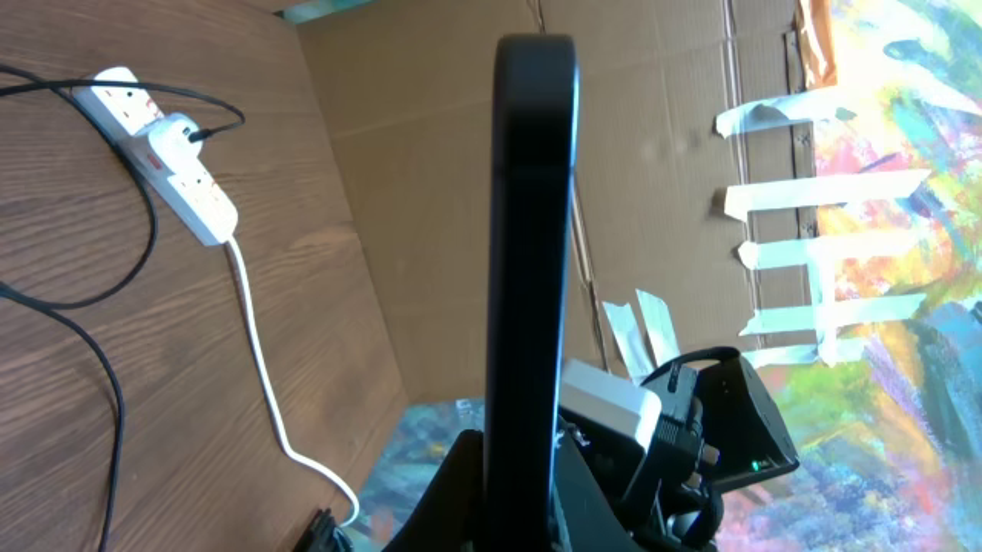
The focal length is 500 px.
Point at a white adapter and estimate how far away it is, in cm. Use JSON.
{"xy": [148, 132], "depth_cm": 49.3}
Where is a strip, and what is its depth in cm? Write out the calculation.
Position in the image: (823, 190)
Edge pixels: (724, 205), (918, 184)
Apparent span = √((918 − 724)² + (205 − 184)²) = 195 px
Actual span ≈ 33.0 cm
Distance = focal length × actual span / apparent span = 500 × 33.0 / 195 = 84.6 cm
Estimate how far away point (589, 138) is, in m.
0.91
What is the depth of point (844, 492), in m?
1.06
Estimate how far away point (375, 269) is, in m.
1.05
